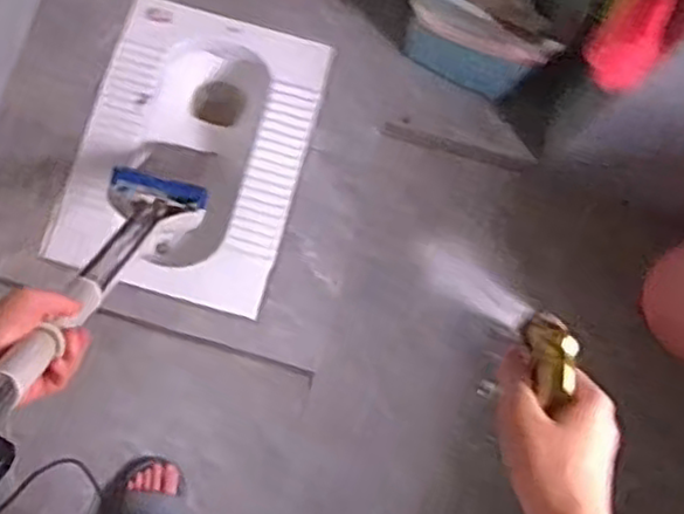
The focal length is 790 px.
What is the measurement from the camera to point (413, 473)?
1.440 meters

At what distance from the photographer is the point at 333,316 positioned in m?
1.424

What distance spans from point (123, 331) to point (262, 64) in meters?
0.612

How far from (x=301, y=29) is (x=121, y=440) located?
2.737ft

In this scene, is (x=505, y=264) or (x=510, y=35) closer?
(x=510, y=35)

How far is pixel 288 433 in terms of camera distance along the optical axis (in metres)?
1.449

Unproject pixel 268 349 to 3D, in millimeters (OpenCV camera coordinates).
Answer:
(-132, 163, 1389)

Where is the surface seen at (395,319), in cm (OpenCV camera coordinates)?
(9.4, 11.4, 148.9)

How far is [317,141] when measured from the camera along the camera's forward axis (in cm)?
148.9

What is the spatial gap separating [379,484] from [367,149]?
0.612 meters

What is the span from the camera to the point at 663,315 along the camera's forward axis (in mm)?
1524

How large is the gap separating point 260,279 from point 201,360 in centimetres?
18.5

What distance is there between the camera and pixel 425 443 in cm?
145.3

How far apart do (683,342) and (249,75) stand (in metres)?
0.958

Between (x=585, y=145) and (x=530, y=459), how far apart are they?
1.000 m

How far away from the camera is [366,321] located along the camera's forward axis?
149.0 centimetres

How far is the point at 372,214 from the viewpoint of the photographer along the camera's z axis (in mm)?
1520

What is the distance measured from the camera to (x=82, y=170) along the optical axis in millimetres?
1381

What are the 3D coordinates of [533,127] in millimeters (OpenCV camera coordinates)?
(338, -234, 1477)
